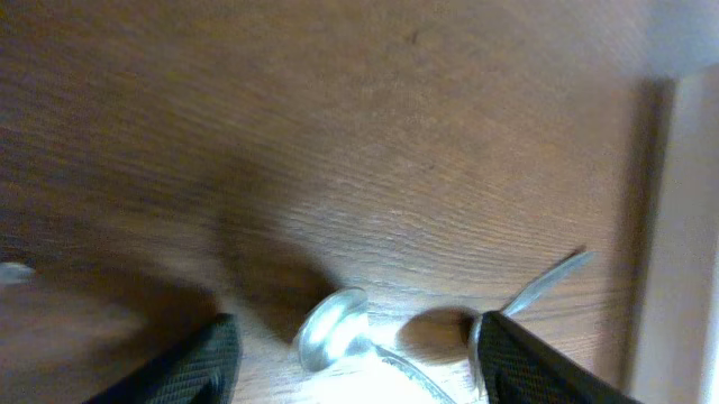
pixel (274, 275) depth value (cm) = 10.5
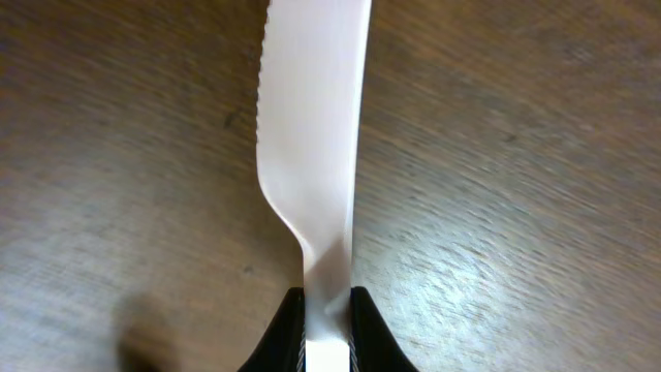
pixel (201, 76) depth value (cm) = 7.4
